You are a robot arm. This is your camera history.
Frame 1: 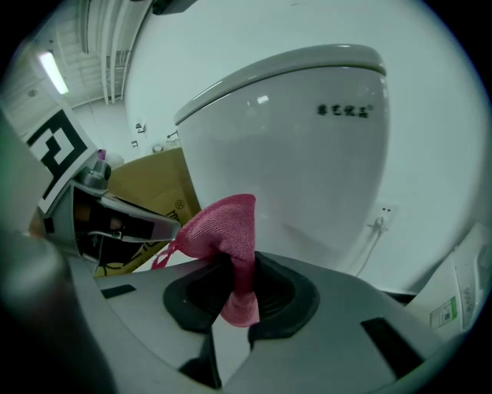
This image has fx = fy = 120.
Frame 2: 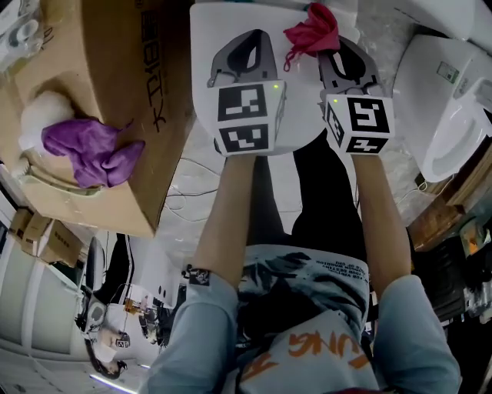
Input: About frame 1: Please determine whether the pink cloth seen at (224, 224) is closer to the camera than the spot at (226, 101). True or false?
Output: True
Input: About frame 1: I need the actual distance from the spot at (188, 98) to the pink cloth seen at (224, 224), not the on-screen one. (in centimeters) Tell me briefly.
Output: Approximately 64.5 cm.
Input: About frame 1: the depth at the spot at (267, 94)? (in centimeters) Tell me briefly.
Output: Somewhere near 9.7 cm.
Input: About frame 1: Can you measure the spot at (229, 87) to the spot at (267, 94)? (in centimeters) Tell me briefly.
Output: Looks like 5.2 cm.
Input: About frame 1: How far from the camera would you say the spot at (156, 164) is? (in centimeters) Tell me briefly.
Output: 29.1 cm.
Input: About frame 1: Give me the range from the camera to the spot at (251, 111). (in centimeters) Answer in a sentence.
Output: The depth is 11.5 cm.
